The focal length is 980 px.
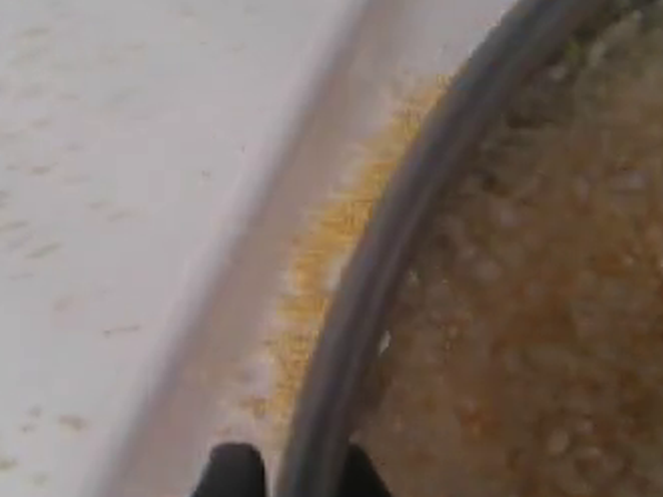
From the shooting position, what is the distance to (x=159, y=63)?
218 mm

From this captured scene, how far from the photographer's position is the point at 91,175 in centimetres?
21.1

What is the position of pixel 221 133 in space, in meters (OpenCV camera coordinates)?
(-0.024, -0.025, 0.215)

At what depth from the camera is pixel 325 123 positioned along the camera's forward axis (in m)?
0.215

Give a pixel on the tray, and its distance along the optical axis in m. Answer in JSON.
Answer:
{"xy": [297, 159], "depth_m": 0.212}

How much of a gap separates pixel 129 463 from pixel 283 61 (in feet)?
0.305

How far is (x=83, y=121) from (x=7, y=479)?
0.077 m

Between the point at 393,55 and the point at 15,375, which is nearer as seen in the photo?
the point at 15,375

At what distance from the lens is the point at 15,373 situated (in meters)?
0.200

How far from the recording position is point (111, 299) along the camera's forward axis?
204 mm

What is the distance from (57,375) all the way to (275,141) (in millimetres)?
67

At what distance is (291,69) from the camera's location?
21.7 cm

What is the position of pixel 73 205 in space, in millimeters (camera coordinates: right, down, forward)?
(-55, -9, 209)

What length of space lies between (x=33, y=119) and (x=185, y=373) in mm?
66

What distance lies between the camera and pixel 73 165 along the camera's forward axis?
211mm

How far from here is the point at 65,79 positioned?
21.5 centimetres

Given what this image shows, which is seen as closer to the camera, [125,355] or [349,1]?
[125,355]
